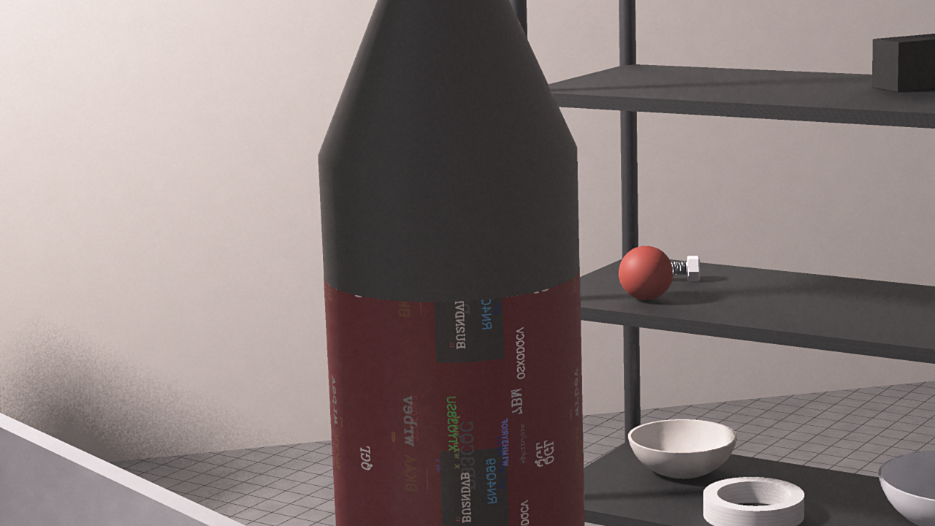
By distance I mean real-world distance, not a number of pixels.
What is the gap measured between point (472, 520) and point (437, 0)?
14.7 centimetres

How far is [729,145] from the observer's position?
3834mm

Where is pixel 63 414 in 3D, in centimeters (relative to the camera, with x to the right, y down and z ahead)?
(-76.5, 28.7, 365.3)

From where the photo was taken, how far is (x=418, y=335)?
1.766 feet

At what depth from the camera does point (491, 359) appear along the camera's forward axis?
0.540m

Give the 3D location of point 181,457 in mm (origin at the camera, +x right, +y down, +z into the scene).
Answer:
(-550, 374, 3704)

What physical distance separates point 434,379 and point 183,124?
310.5 centimetres

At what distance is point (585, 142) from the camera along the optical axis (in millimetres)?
3767

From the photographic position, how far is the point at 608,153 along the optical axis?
148.90 inches

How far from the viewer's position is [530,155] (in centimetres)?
53.6

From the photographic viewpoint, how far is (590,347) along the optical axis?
3.859m

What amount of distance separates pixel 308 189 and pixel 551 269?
3139 millimetres

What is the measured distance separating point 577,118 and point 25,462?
311.9cm

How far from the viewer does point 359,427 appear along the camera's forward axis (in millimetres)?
556

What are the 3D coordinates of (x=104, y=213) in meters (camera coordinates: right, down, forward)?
(-0.676, -0.092, 3.590)

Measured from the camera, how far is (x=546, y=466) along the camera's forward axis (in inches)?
21.90

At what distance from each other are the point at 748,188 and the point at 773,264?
0.168 meters

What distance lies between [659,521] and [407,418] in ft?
4.887
